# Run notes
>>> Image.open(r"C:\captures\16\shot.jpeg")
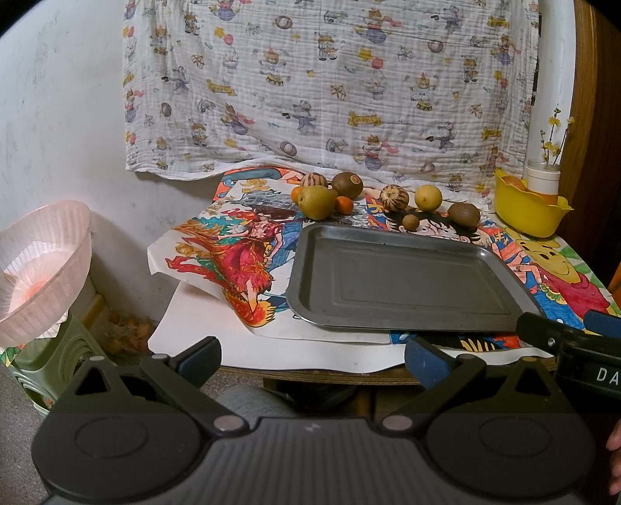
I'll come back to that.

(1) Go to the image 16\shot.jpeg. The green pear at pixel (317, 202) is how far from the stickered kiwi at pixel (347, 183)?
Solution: About 11.9 centimeters apart.
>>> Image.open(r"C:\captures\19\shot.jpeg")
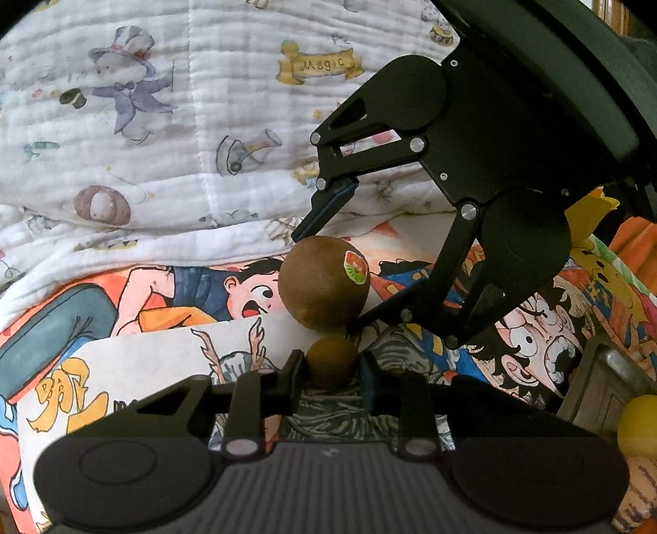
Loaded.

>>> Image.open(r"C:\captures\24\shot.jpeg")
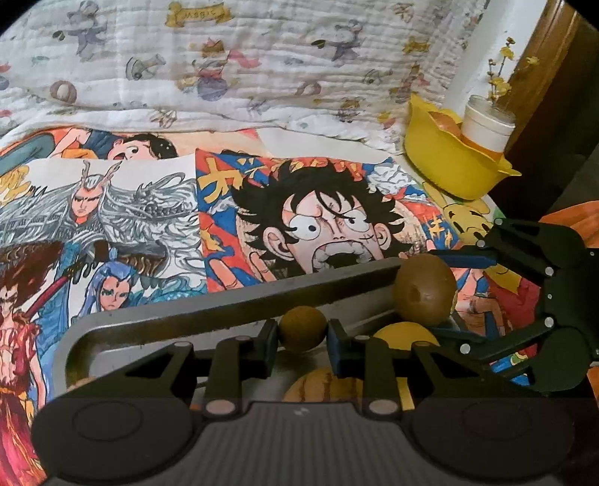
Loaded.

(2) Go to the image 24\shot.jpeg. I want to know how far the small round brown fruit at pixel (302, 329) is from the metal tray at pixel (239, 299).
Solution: 4.6 centimeters
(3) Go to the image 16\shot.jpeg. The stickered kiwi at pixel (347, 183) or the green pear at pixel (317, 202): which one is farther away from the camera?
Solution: The stickered kiwi sits farther back.
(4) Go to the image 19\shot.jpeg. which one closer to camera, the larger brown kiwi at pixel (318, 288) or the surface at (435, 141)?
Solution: The surface at (435, 141) is nearer.
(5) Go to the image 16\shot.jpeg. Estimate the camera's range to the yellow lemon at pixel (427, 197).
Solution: Estimated at 50.4 centimeters.
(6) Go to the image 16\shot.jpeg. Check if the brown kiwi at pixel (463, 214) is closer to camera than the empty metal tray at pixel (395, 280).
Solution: no
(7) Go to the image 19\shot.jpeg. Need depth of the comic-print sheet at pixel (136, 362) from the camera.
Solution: Maybe 13.7 centimeters.
